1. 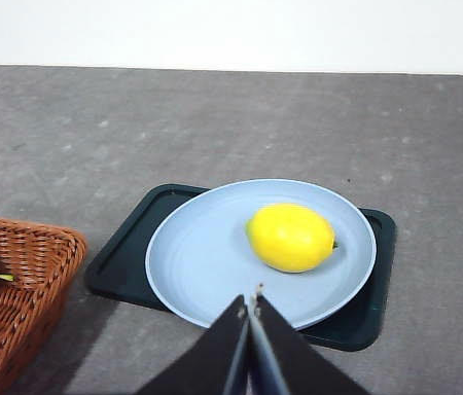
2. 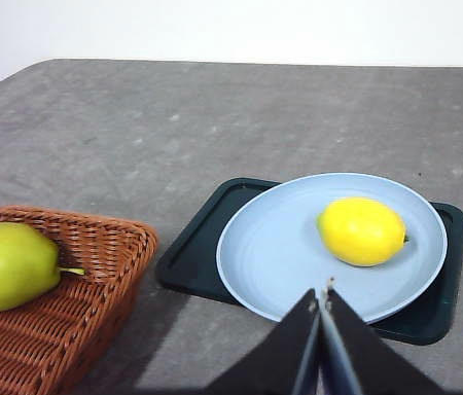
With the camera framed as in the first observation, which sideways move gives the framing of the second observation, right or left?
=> Left.
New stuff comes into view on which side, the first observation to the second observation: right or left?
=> Left.
